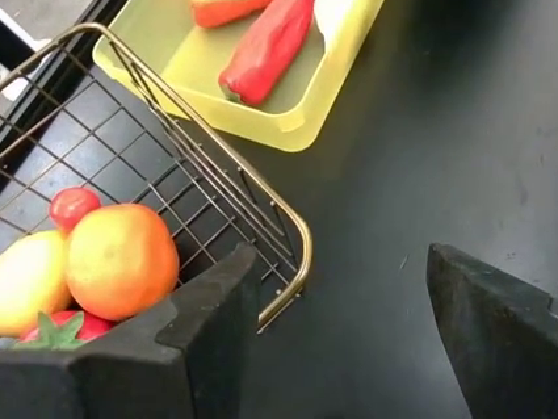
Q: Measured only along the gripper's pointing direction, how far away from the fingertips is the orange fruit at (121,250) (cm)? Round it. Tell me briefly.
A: Estimated 13 centimeters.
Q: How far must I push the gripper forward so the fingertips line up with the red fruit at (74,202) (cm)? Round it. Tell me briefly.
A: Close to 18 centimeters.
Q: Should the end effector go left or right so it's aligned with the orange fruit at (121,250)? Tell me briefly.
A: Looks like left.
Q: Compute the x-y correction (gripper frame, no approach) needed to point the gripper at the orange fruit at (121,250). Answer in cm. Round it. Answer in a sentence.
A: You'd move 12 centimeters to the left and 7 centimeters down.
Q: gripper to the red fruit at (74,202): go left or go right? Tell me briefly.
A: The red fruit at (74,202)? left.
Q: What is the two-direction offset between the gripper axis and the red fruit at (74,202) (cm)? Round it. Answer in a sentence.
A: The in-plane displacement from the gripper axis to the red fruit at (74,202) amounts to 17 centimeters to the left and 6 centimeters down.
